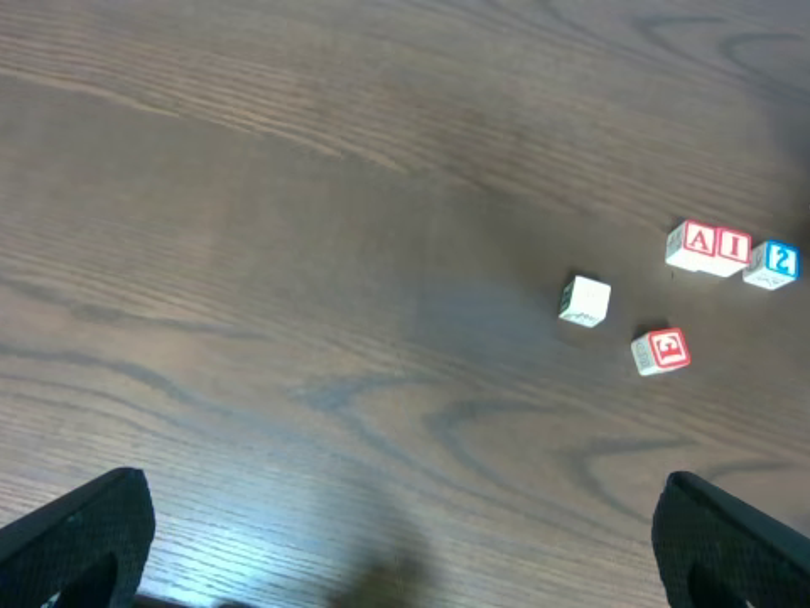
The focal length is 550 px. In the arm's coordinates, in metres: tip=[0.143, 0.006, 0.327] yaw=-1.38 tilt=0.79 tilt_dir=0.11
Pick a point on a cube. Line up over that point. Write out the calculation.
Cube: at (658, 348)
Going straight down, the gripper lands at: (357, 493)
Error right in the picture ≈ 0.236 m
Error up in the picture ≈ 0.110 m
Picture right, in the arm's axes = (cos(yaw), sin(yaw)) = (cos(-1.38), sin(-1.38)) = (0.190, -0.982)
Picture up, in the arm's axes = (-sin(yaw), cos(yaw)) = (0.982, 0.190)
Move = error right × picture right + error up × picture up = 0.236 × (0.190, -0.982) + 0.110 × (0.982, 0.190) = (0.153, -0.211) m
New position = tip + move = (0.143, 0.006) + (0.153, -0.211) = (0.296, -0.205) m
Length of the move = √(0.153² + (-0.211)²) = 0.261 m
Lined up already (within 0.02 m)? 0.261 ≥ 0.02, so no
